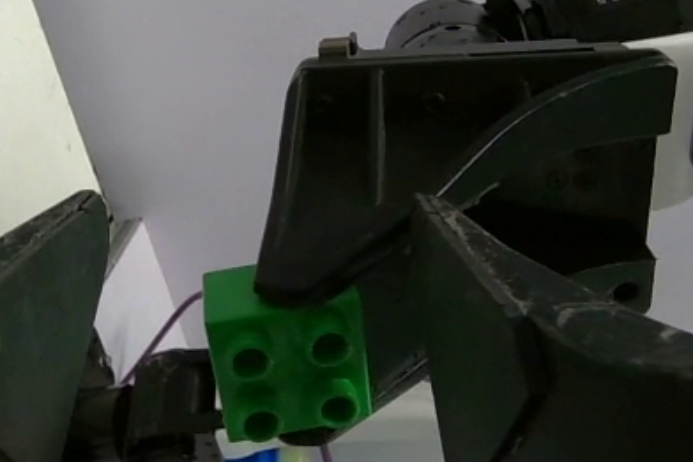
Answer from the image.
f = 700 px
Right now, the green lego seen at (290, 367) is 0.03 meters from the gripper tips.
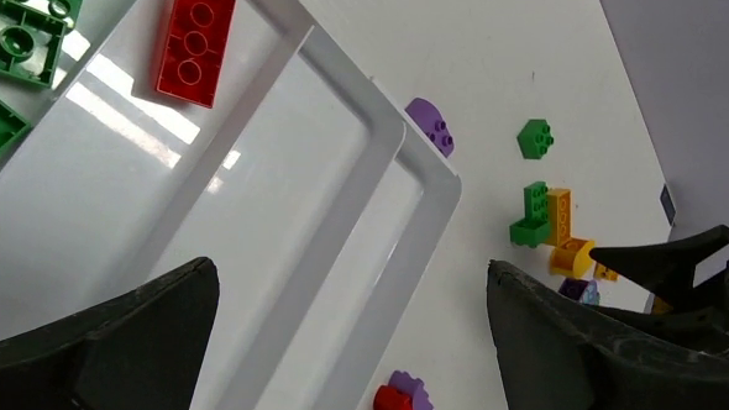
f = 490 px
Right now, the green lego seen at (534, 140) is 0.42 meters from the gripper tips.
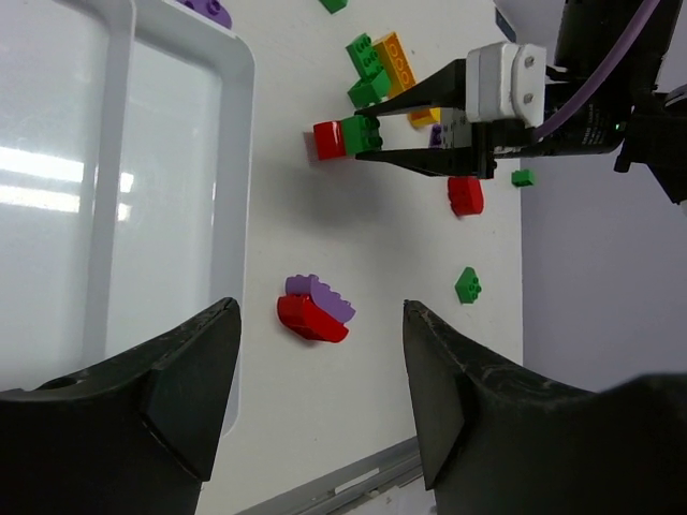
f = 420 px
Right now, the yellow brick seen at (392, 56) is 0.40 meters from the gripper tips.
